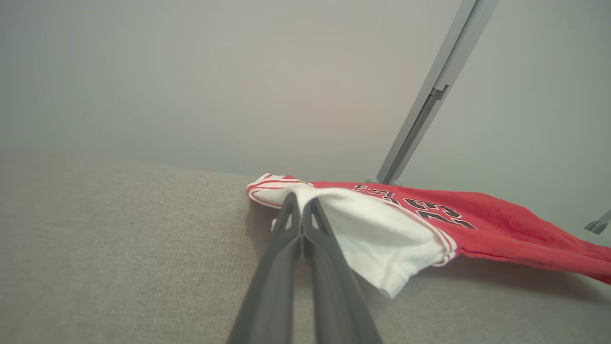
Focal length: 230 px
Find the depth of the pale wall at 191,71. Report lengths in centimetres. 44.4 centimetres
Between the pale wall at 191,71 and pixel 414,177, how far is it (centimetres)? 60.3 centimetres
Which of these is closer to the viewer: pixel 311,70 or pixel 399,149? pixel 311,70
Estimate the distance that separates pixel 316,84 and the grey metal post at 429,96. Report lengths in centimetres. 27.0 centimetres
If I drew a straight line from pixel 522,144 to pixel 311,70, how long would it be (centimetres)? 61.9 centimetres
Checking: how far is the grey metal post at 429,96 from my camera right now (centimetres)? 53.6 centimetres
